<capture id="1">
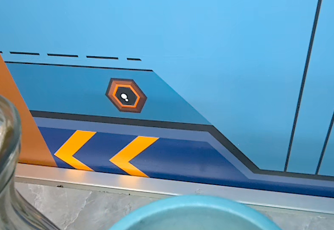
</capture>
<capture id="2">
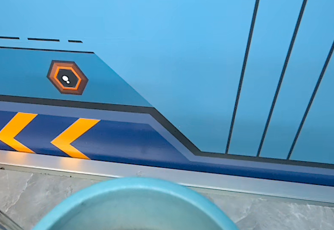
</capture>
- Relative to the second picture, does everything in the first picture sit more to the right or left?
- right
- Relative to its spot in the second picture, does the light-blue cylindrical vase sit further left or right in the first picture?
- right
